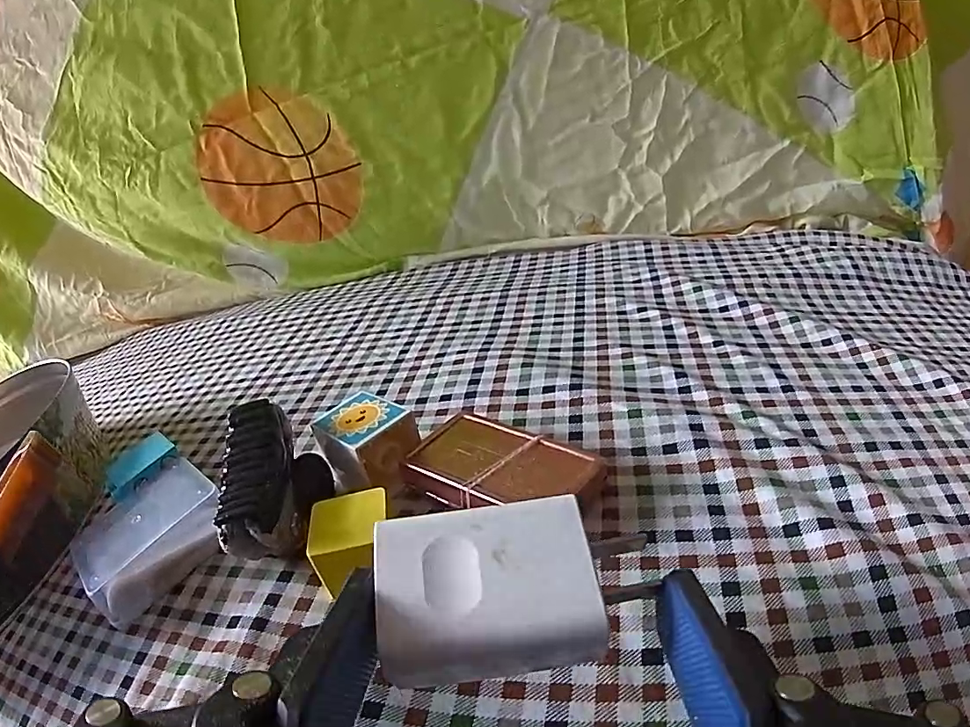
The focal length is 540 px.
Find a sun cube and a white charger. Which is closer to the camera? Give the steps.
Sun cube: pixel (363, 432), depth ~ 21.1 cm
White charger: pixel (487, 581), depth ~ 10.7 cm
Depths: 10.7 < 21.1
Closer to the camera: white charger
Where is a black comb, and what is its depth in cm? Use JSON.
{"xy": [253, 474], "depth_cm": 18.4}
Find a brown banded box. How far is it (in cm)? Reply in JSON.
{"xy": [504, 462], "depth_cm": 20.5}
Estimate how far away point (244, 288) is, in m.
0.487
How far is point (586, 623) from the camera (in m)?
0.101
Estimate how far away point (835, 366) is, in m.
0.259
